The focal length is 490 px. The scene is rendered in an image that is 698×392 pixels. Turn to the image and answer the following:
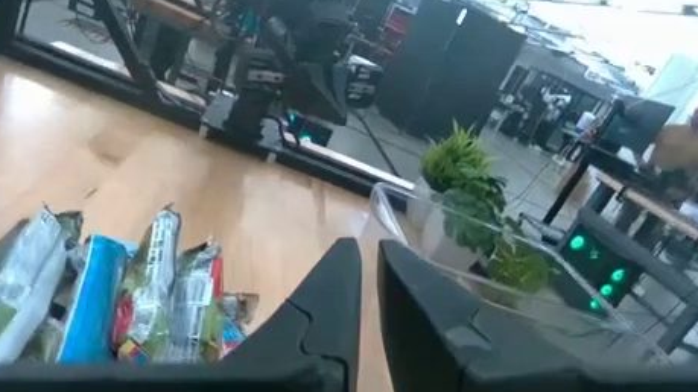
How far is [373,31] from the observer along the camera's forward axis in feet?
13.529

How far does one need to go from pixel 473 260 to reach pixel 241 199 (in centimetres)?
29.0

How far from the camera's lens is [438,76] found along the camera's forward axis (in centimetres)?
404.1

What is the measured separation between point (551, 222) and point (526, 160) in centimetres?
64.6

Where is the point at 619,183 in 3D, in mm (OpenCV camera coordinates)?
(1560, -76, 2943)

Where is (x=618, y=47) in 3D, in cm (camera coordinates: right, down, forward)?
(229.9, -127.3, 434.8)

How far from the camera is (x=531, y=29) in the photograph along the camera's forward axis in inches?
174.82

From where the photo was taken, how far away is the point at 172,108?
0.715 m

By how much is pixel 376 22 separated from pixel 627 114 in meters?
2.010

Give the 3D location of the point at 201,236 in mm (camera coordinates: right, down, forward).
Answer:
(-144, 39, 471)

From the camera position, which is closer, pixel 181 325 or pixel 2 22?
pixel 181 325

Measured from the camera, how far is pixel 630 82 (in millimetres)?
4252

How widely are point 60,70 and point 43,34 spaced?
0.187ft

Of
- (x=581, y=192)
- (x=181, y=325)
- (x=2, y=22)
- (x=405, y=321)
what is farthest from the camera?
(x=581, y=192)

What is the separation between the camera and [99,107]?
64.1cm

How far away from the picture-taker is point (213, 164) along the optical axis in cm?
64.0

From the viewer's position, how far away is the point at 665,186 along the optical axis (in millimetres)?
3250

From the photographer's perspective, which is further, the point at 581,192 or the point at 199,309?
the point at 581,192

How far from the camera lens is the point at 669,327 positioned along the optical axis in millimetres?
2780

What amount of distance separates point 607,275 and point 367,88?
9.308 feet

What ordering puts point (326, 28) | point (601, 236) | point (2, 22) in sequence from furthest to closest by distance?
point (601, 236) → point (2, 22) → point (326, 28)

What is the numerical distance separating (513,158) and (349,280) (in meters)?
4.329

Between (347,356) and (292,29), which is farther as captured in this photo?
(292,29)
